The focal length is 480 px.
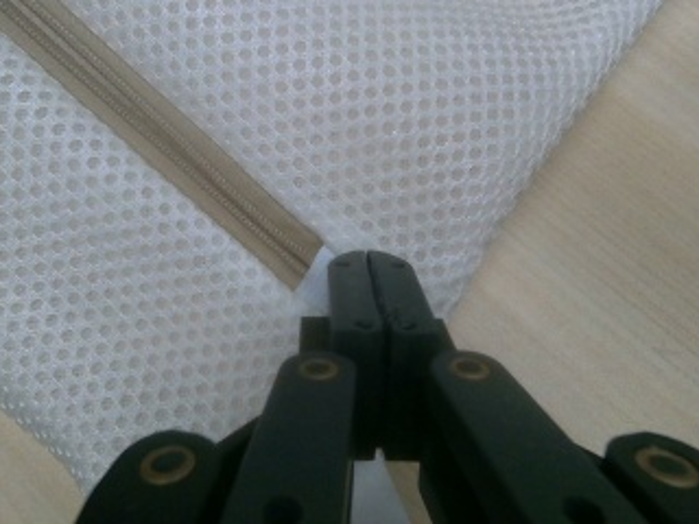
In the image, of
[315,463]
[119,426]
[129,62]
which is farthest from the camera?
[129,62]

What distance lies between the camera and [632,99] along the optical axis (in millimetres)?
127

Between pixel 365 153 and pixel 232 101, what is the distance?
0.03 meters

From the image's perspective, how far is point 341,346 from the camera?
0.07 m

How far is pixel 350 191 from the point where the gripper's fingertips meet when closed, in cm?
2.6

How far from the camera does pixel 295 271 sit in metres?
0.10

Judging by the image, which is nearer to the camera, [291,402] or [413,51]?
[291,402]

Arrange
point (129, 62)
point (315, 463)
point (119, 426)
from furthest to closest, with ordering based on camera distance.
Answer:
point (129, 62) → point (119, 426) → point (315, 463)

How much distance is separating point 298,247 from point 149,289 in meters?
0.03

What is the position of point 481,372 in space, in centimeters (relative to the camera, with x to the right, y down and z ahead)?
(1.8, 1.5, 6.6)

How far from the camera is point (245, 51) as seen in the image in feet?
0.37

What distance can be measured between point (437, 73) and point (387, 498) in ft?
0.28

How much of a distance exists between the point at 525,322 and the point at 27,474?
4.82 inches

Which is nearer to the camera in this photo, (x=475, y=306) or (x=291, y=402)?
(x=291, y=402)

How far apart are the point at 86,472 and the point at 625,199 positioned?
136 mm

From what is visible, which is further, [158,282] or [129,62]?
[129,62]

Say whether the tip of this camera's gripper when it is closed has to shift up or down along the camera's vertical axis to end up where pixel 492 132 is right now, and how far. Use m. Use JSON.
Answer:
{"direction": "up", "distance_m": 0.034}

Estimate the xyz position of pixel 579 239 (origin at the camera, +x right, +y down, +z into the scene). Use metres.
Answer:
(0.056, -0.006, 0.120)

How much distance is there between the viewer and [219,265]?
92 mm

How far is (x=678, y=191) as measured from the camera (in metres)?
0.12

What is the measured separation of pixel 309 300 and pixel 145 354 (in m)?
0.03

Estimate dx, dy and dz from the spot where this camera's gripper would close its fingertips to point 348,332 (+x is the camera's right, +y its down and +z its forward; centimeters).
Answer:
(-0.3, 0.4, -4.2)

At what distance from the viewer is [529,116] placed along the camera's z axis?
0.379 feet

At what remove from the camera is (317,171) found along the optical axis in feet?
0.32

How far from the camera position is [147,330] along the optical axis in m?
0.09

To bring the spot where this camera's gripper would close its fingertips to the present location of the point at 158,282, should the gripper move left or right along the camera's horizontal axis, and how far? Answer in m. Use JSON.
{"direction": "left", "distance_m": 0.040}

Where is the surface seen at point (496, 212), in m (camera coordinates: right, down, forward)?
(0.030, -0.010, 0.100)
